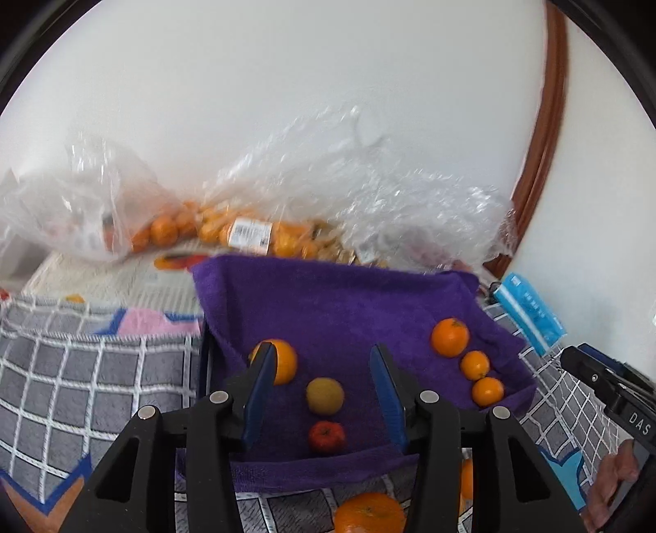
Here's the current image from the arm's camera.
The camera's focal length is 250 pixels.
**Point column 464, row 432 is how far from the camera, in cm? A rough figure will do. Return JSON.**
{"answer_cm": 6}

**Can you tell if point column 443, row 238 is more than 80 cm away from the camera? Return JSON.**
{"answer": false}

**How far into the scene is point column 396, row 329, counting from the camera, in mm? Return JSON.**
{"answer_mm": 266}

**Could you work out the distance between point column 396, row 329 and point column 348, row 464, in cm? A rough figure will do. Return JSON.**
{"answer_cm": 17}

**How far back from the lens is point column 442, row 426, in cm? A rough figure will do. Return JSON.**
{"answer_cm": 6}

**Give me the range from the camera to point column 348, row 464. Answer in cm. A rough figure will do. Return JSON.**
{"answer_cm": 11}

